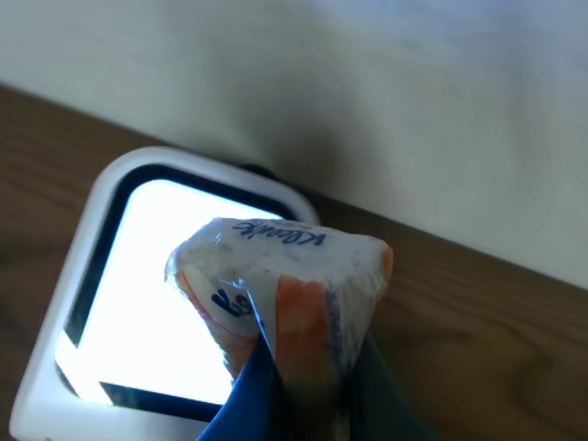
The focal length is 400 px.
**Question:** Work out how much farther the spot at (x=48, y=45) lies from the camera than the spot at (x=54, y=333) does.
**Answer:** 6.4 centimeters

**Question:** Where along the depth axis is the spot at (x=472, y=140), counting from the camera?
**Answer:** 20.2 centimeters

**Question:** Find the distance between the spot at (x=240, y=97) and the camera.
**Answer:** 20.5 centimeters

